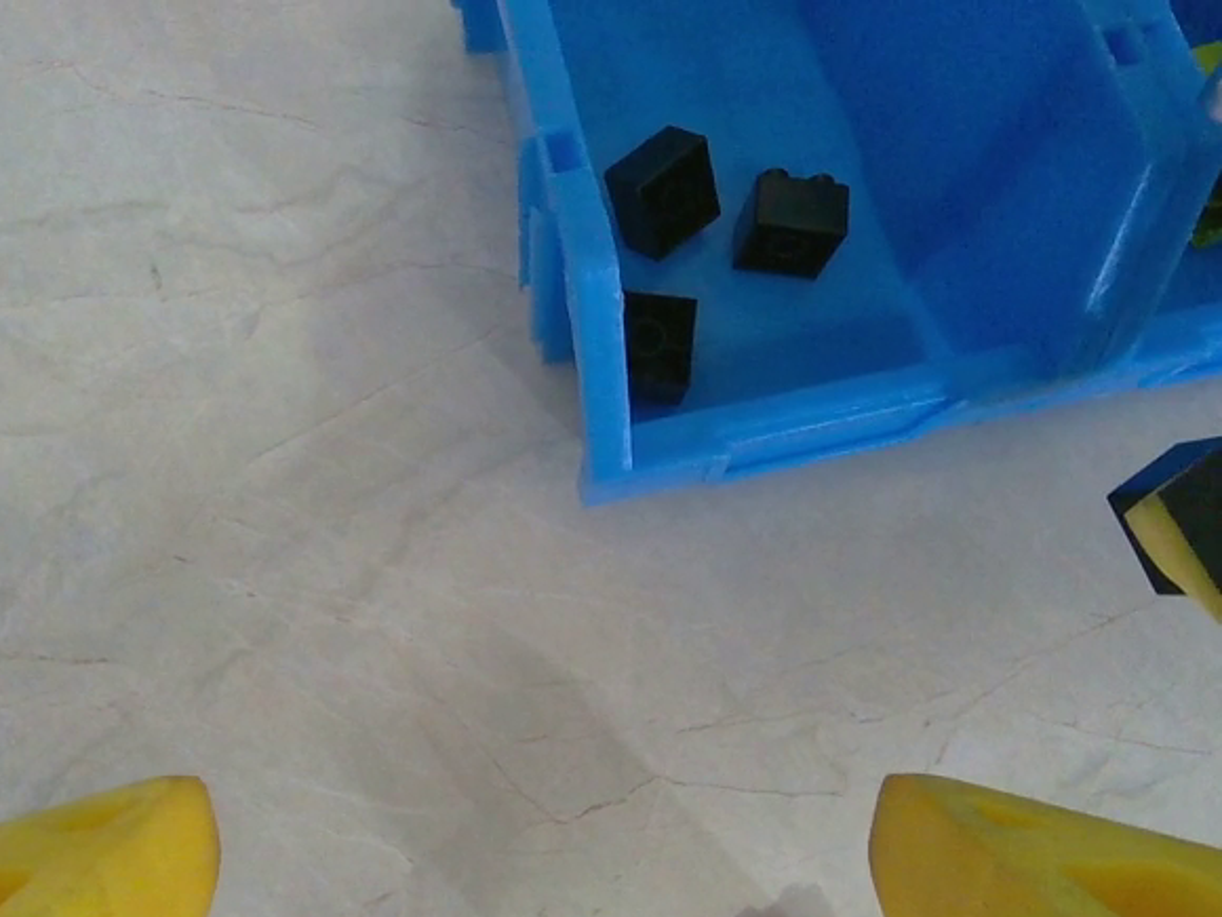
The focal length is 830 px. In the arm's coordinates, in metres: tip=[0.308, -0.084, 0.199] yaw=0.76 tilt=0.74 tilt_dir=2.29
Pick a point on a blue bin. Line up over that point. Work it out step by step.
Blue bin: at (1022, 146)
Spot straight below the gripper: (520, 776)
Error right in the image: about 0.142 m
Error up in the image: about 0.171 m
Image right, in the arm's axes = (cos(yaw), sin(yaw)) = (cos(0.76), sin(0.76)) = (0.725, 0.689)
Image up, in the arm's axes = (-sin(yaw), cos(yaw)) = (-0.689, 0.725)
Move = error right * image right + error up * image up = 0.142 * (0.725, 0.689) + 0.171 * (-0.689, 0.725) = (-0.015, 0.222) m
New position = tip + move = (0.308, -0.084) + (-0.015, 0.222) = (0.293, 0.138) m
Length of the move = sqrt((-0.015)^2 + 0.222^2) = 0.223 m
Lined up before the move (within 0.02 m)? 0.223 >= 0.02, so no
